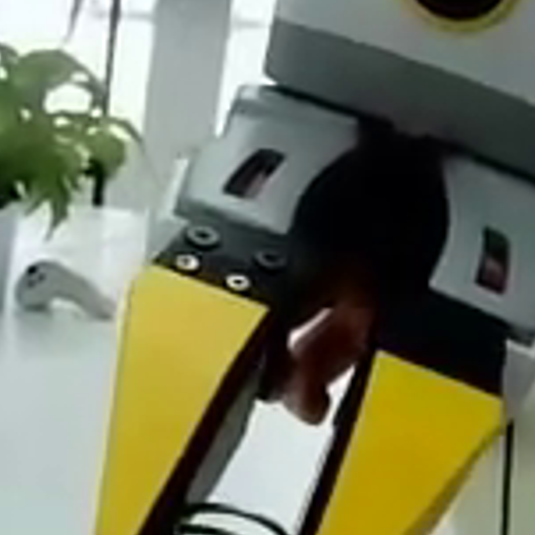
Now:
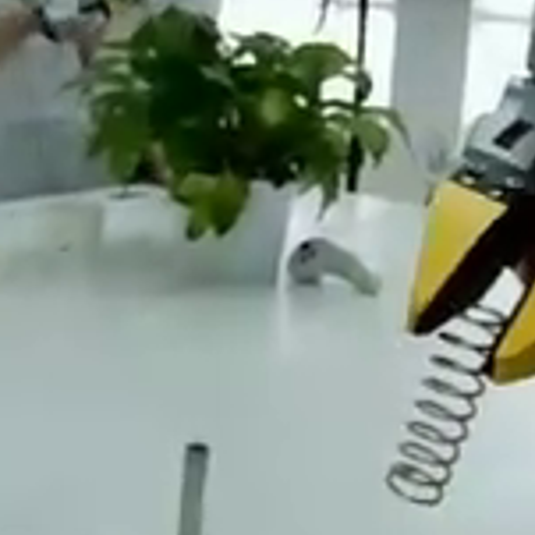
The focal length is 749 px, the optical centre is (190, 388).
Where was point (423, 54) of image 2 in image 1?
[178, 67]
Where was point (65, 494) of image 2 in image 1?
out of view
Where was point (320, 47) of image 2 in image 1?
[48, 55]
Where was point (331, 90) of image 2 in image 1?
[59, 100]
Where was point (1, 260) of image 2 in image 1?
out of view
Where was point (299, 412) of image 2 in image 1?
[11, 470]
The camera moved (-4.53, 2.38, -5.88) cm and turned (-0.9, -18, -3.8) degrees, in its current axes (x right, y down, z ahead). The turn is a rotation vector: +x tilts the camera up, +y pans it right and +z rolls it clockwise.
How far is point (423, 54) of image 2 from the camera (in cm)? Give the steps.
Same point in image 1: (178, 67)
Lens distortion: too large to triangulate
Depth ≈ 489.3 cm
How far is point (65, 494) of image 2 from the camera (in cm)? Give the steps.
Same point in image 1: out of view, so can't triangulate
Depth ≈ 40.6 cm
